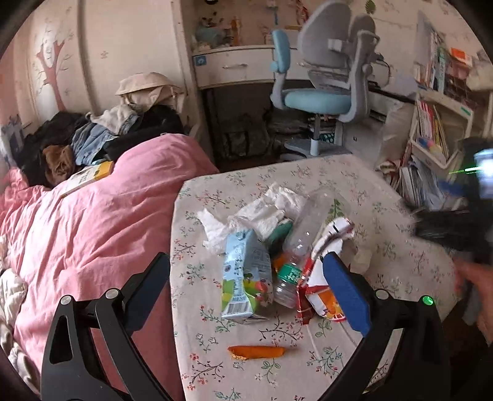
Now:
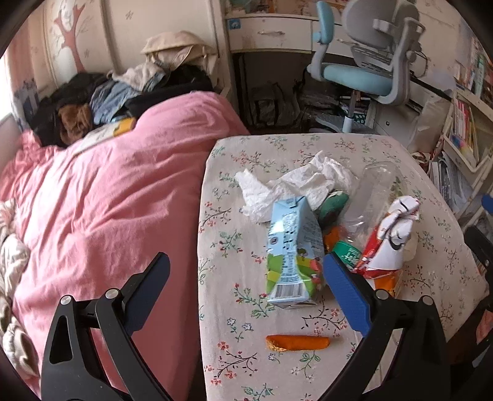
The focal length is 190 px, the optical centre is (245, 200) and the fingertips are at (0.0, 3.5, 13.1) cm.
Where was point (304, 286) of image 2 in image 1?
[249, 303]
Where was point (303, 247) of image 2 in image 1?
[250, 272]
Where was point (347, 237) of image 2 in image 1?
[290, 259]
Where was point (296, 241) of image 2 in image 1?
[242, 267]
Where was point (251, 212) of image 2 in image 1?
[210, 245]
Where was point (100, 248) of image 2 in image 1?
[90, 282]
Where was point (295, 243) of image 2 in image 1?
[242, 269]
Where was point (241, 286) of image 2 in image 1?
[205, 307]
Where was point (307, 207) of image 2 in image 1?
[254, 237]
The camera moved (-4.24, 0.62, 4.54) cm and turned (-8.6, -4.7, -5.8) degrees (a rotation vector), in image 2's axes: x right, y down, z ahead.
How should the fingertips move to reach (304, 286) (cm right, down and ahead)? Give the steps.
In image 1: (249, 303)
Lens distortion: too large to triangulate
Estimated depth ≈ 15.4 cm
Right of the camera ≈ 5.3 cm
Down from the camera ≈ 7.7 cm
Offset = (right, down, depth) - fingertips = (5.3, 7.7, 15.4) - (0.0, 3.5, 13.1) = (5.3, 4.2, 2.3) cm
If I closed now, would that point be between the fingertips? no
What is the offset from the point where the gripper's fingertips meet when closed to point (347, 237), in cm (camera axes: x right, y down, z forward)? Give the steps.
In image 1: (290, 259)
Lens distortion: too large to triangulate
Estimated depth ≈ 18.3 cm
Right of the camera ≈ 11.2 cm
Down from the camera ≈ 3.9 cm
Offset = (right, down, depth) - fingertips = (11.2, 3.9, 18.3) - (0.0, 3.5, 13.1) = (11.2, 0.4, 5.2) cm
If I closed now, would that point be between the fingertips? no
